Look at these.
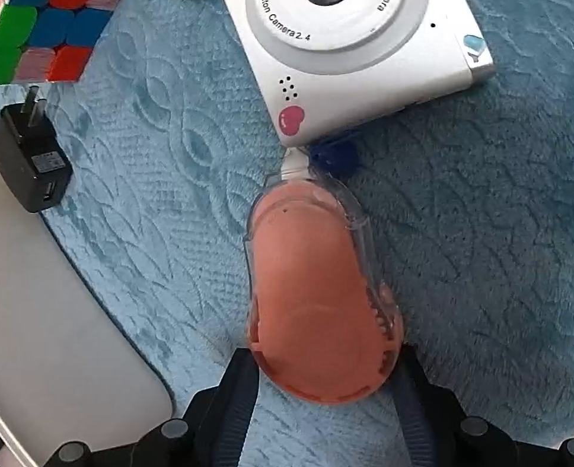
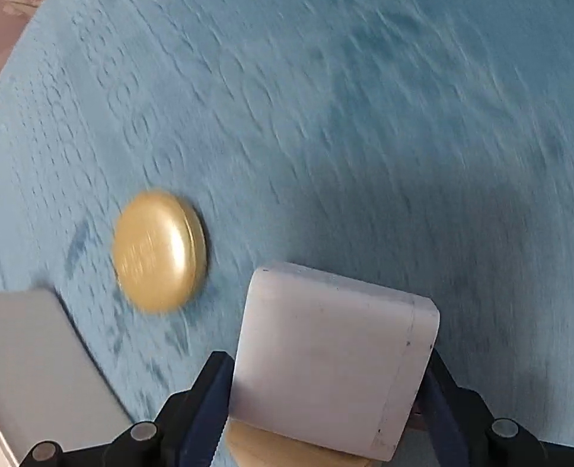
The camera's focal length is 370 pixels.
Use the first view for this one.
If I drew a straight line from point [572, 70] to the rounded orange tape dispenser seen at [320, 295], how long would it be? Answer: 10 cm
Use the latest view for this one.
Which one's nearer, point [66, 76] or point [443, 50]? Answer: Point [443, 50]
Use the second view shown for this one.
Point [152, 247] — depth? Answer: 15 cm
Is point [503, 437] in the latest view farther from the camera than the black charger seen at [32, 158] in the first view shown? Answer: No
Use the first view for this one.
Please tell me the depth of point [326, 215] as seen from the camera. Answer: 9 cm
